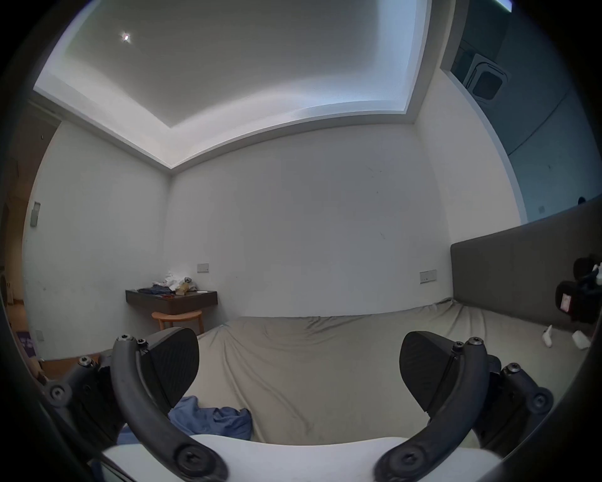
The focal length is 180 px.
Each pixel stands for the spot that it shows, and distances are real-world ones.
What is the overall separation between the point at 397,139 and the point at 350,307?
172.3 cm

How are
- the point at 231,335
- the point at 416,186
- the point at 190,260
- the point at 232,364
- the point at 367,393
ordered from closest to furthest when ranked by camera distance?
the point at 367,393, the point at 232,364, the point at 231,335, the point at 416,186, the point at 190,260

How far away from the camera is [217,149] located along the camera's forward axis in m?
1.799

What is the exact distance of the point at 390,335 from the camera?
85.8 cm

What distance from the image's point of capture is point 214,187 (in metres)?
1.852

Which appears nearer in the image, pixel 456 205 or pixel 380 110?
pixel 456 205

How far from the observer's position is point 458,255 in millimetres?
1089

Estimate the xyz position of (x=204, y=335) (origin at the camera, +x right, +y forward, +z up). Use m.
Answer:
(-0.672, 1.016, -0.652)

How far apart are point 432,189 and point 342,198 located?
907 mm

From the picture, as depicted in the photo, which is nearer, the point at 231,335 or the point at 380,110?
the point at 231,335

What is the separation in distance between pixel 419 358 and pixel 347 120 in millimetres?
2031

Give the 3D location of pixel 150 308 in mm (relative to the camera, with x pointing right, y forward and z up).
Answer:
(-1345, 1144, -598)

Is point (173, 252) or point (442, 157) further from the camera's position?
point (173, 252)

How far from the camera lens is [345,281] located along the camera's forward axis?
1435 millimetres

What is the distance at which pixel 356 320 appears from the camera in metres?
1.227

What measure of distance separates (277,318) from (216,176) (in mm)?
1692

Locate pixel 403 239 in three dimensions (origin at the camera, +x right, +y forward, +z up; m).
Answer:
(0.879, 1.372, 0.023)

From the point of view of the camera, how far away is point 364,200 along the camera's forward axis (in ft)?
4.899

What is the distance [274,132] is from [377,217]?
4.545ft

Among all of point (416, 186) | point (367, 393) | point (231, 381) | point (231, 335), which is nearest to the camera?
point (367, 393)

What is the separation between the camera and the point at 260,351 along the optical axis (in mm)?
831

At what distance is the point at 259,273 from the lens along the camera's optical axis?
62.90 inches

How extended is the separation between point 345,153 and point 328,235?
84.2 cm
